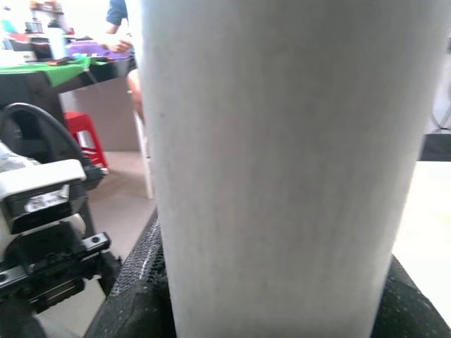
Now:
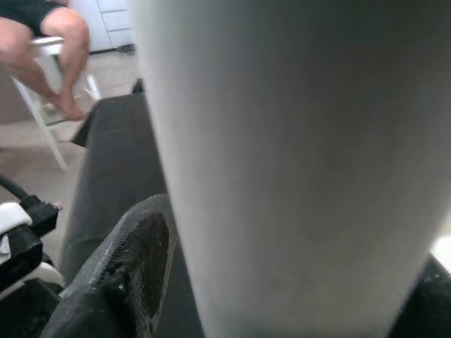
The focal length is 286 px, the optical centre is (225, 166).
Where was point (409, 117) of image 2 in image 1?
out of view
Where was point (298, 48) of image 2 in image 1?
out of view
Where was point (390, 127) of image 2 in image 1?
out of view
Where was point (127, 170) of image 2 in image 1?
hidden
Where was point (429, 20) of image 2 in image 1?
out of view
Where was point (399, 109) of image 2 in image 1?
out of view
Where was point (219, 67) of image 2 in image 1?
out of view
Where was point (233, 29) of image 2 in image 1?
out of view
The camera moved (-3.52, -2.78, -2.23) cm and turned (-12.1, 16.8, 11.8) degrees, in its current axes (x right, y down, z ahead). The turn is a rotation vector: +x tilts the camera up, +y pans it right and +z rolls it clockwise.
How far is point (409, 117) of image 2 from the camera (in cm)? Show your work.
In image 1: out of view, so can't triangulate
Depth by eye ≈ 4.1 cm
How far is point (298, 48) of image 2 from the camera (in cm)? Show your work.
In image 1: out of view, so can't triangulate
Depth by eye ≈ 3.8 cm
